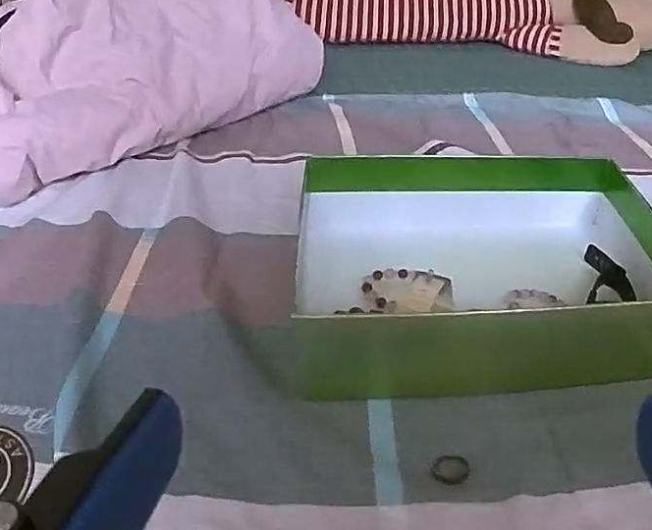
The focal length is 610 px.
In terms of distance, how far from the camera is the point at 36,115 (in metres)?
0.569

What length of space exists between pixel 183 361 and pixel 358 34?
81.5 cm

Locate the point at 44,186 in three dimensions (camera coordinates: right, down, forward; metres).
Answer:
(-0.310, -0.080, 0.607)

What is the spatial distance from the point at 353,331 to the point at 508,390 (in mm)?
115

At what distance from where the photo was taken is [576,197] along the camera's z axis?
20.05 inches

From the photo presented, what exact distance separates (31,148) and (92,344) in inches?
10.49

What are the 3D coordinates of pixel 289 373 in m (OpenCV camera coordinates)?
(-0.025, 0.072, 0.396)

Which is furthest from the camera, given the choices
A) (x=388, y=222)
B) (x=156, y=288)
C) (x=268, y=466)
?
(x=388, y=222)

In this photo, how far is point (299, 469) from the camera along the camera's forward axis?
1.090 ft

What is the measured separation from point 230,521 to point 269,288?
0.678ft

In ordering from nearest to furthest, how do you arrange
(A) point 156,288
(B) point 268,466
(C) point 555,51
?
(B) point 268,466, (A) point 156,288, (C) point 555,51

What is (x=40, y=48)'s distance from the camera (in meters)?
0.622

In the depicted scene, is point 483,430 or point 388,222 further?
point 388,222

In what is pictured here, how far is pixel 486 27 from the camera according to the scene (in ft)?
3.409

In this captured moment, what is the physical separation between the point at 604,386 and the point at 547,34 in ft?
2.752

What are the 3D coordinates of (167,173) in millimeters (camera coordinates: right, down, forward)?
(-172, -96, 631)

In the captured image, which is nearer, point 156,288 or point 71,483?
point 71,483

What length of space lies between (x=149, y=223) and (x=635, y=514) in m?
0.464

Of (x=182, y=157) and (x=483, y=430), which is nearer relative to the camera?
(x=483, y=430)

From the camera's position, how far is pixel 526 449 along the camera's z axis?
0.335 m

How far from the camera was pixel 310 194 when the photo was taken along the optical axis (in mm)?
508

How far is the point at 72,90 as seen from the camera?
608mm

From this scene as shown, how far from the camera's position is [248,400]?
1.231 ft
